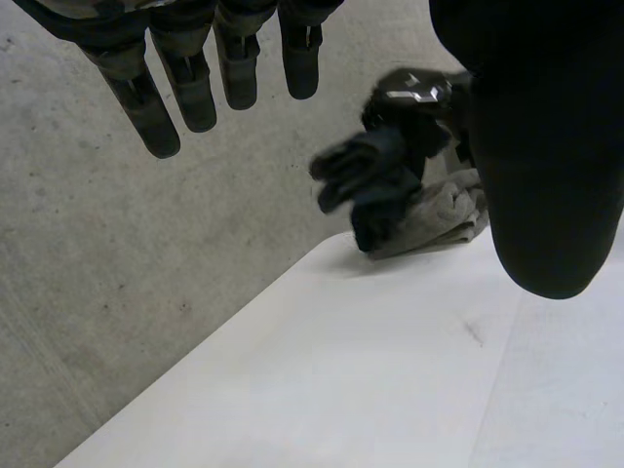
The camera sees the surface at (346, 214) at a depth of 1.109 m.
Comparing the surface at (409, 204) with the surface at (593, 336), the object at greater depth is the surface at (409, 204).
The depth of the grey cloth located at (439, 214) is 0.579 m.
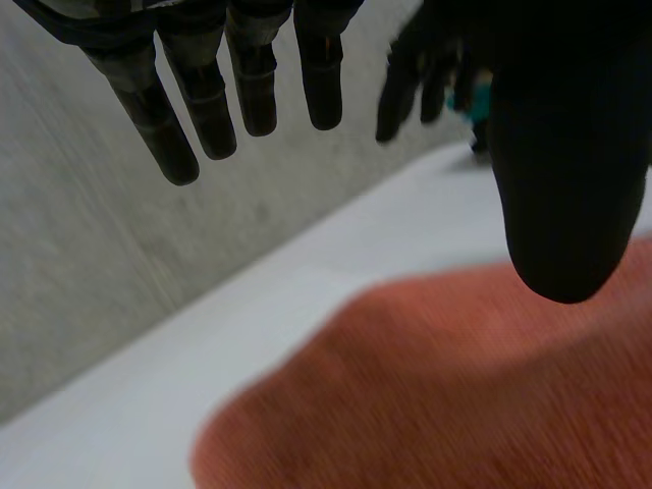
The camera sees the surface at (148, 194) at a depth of 0.612 m.
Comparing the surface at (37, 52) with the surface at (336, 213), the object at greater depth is the surface at (336, 213).
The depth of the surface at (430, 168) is 0.747 m.
